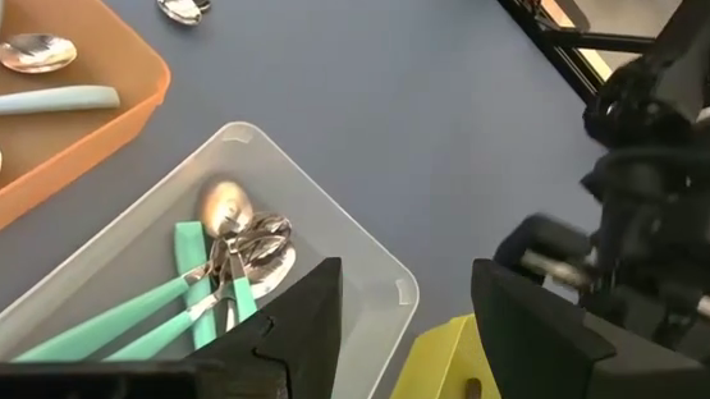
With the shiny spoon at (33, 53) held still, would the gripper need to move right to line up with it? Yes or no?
no
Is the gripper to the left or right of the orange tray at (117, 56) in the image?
right
